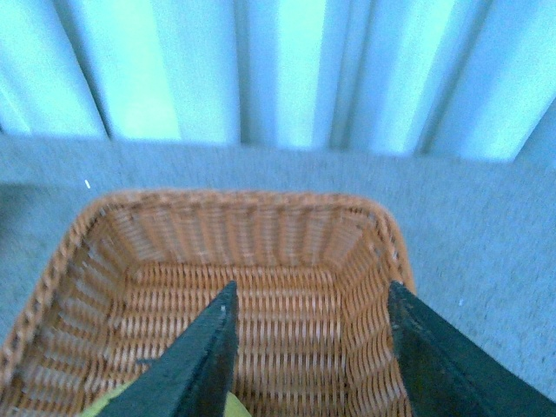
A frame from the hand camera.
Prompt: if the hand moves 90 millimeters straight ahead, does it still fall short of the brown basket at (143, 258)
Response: Yes

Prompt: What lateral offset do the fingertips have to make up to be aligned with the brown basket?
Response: Left: 123 millimeters

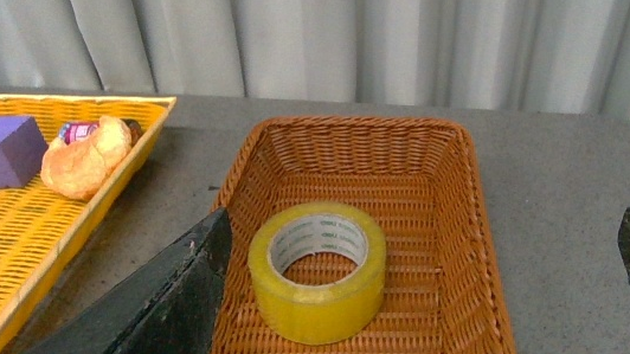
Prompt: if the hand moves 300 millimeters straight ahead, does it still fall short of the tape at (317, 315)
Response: No

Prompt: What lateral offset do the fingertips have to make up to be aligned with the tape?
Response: Left: 52 millimeters

